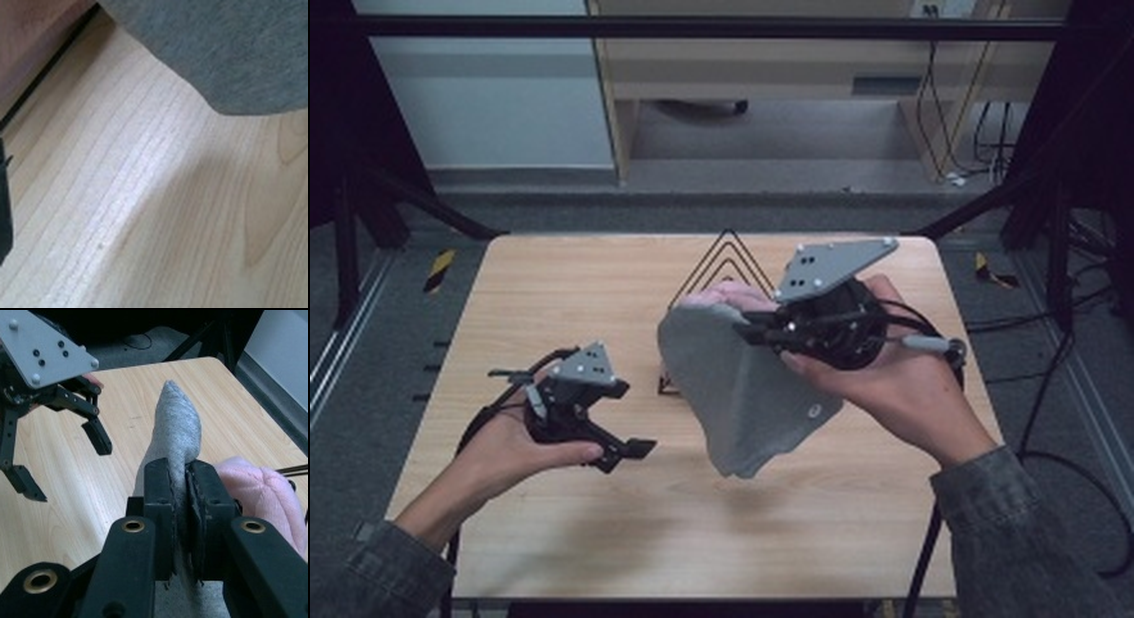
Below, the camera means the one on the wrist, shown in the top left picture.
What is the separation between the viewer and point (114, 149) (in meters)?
0.241

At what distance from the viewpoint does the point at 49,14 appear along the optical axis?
0.225 m

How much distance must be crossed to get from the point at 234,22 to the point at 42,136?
0.414ft

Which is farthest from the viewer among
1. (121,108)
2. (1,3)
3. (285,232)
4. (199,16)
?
(121,108)

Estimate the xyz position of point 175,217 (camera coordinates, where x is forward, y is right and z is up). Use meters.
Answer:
(0.227, 0.010, -0.030)

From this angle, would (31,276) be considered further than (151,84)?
No

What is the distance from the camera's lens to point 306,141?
24.9 cm

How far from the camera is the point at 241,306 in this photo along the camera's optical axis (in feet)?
0.694

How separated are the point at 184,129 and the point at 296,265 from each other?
85 millimetres

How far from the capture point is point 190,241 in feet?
0.730

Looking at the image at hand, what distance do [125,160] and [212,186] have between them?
4.5 cm

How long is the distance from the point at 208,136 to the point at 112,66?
6.6 cm

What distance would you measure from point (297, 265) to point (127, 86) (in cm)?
12.5

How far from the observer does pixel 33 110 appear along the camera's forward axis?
0.247 m

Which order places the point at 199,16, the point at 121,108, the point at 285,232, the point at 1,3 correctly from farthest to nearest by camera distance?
the point at 121,108
the point at 285,232
the point at 1,3
the point at 199,16

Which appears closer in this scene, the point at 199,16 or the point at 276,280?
the point at 199,16

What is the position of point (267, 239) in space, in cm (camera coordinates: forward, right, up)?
(22.5, 5.3, -4.0)

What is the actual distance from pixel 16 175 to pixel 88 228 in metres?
0.045

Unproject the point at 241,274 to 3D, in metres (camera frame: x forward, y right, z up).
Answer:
(0.218, 0.040, -0.054)

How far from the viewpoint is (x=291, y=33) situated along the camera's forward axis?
15.6 centimetres

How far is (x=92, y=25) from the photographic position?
273 millimetres

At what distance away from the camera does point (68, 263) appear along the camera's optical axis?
21.5 cm

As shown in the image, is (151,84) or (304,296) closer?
(304,296)
